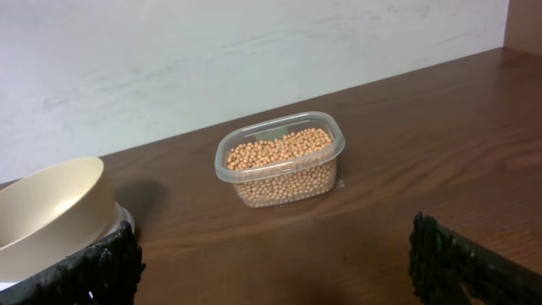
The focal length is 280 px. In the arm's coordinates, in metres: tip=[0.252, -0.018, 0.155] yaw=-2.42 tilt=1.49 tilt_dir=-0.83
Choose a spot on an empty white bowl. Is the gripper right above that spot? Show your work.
Empty white bowl: at (47, 211)
Going straight down, the gripper lands: below the image
Error right in the image ≈ -0.347 m
Error up in the image ≈ 0.222 m
Image right, in the arm's axes = (cos(yaw), sin(yaw)) = (cos(-2.42), sin(-2.42)) = (-0.751, -0.661)
Image up, in the arm's axes = (-sin(yaw), cos(yaw)) = (0.661, -0.751)
Move = error right · image right + error up · image up = -0.347 · (-0.751, -0.661) + 0.222 · (0.661, -0.751) = (0.407, 0.063) m
Goal = tip + move = (0.252, -0.018) + (0.407, 0.063) = (0.659, 0.045) m
Distance to move = √(0.407² + 0.063²) = 0.412 m
Lined up (within 0.02 m)? 0.412 ≥ 0.02, so no
